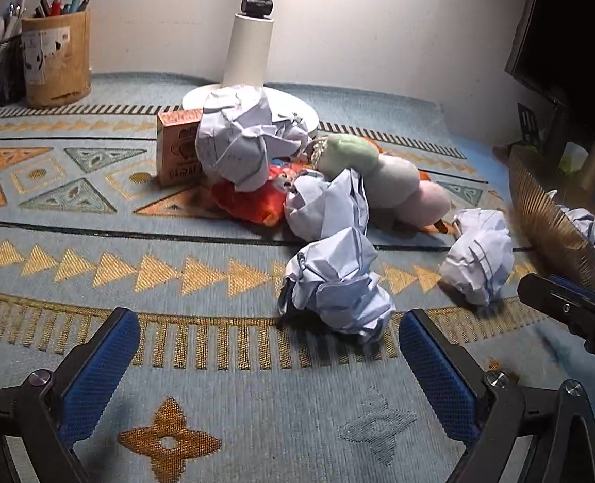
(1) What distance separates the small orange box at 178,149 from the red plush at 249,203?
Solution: ~3 inches
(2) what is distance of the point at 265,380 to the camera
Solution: ~6 inches
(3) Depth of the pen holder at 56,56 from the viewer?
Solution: ~9 inches
